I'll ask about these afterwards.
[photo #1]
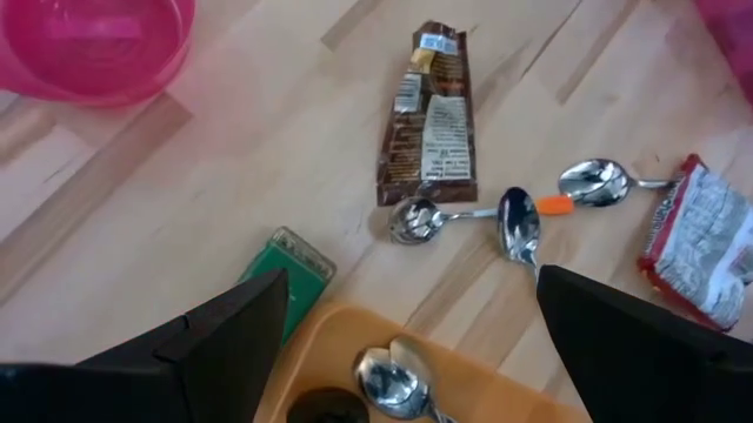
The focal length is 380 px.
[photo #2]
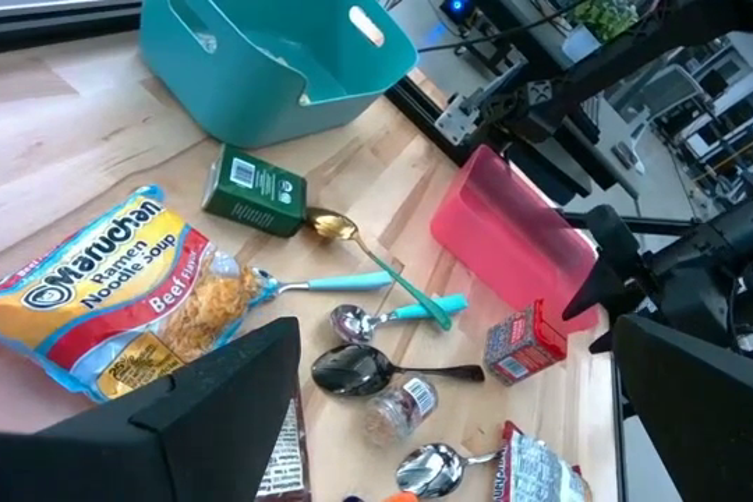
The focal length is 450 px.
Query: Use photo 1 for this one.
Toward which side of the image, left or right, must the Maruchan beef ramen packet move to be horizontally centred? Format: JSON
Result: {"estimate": "left"}
